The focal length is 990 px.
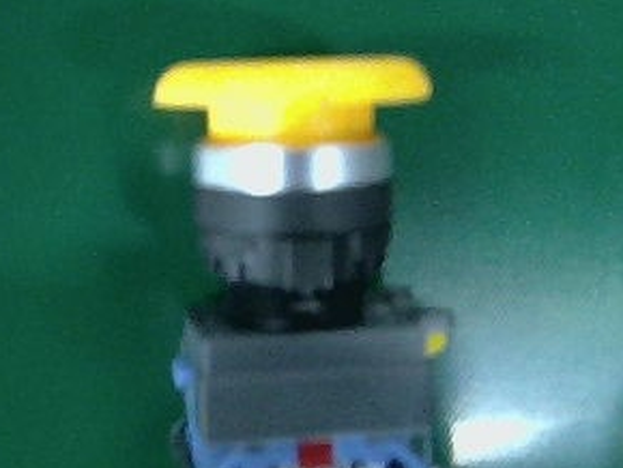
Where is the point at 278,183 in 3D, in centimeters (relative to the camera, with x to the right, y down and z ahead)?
(-0.5, -0.7, 14.0)

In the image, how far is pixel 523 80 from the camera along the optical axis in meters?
0.168

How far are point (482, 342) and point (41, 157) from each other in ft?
0.260

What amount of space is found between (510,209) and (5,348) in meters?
0.086

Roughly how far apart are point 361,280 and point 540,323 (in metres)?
0.042

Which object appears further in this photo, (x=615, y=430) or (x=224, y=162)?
(x=615, y=430)

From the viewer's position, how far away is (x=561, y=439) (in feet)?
0.580

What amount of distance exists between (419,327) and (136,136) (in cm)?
5.3

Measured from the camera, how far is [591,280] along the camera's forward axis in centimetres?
17.4

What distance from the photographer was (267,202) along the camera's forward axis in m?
0.140

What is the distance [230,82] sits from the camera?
0.468ft

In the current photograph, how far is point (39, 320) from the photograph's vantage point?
0.155 m

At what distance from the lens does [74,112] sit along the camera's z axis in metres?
0.153

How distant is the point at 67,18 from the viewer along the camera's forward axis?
5.94 inches

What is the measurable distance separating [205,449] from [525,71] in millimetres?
80

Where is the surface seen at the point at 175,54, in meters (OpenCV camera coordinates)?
(-0.022, -0.028, 0.156)

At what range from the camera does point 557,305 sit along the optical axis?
0.569 feet

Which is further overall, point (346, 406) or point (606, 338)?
point (606, 338)

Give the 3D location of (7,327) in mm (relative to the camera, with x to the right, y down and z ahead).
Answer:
(-48, 15, 154)

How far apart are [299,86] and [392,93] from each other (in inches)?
0.57
